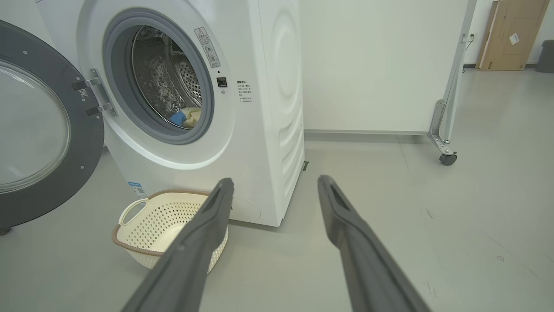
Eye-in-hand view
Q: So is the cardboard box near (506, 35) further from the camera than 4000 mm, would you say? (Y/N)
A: N
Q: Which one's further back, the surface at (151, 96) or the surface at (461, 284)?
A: surface at (151, 96)
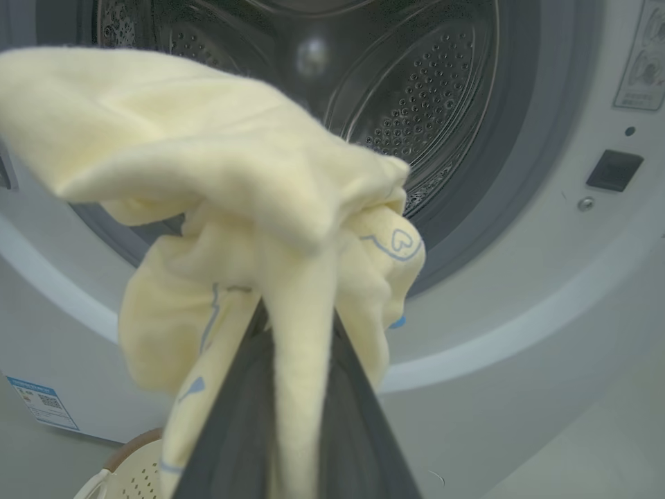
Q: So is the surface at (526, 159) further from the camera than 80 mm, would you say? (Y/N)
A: Y
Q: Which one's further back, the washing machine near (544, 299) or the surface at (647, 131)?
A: washing machine near (544, 299)
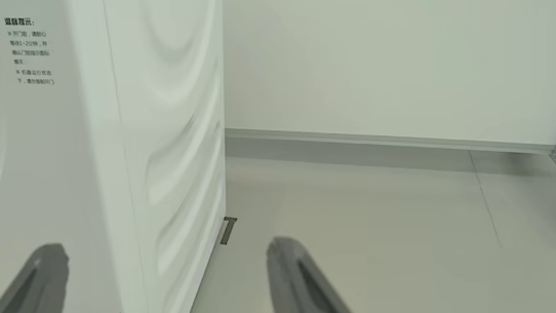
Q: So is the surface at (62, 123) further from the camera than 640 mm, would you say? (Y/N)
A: N
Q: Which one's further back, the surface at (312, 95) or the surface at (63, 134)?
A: surface at (312, 95)
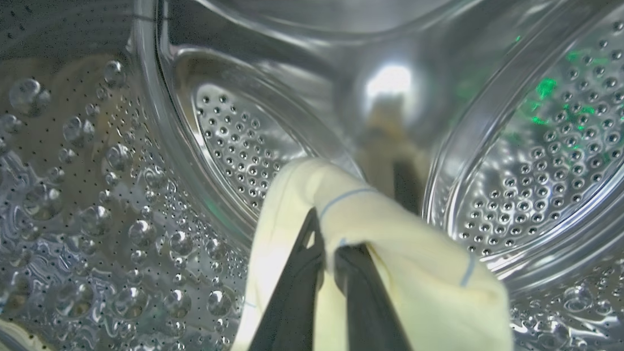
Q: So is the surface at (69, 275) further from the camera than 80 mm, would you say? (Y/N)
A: Y
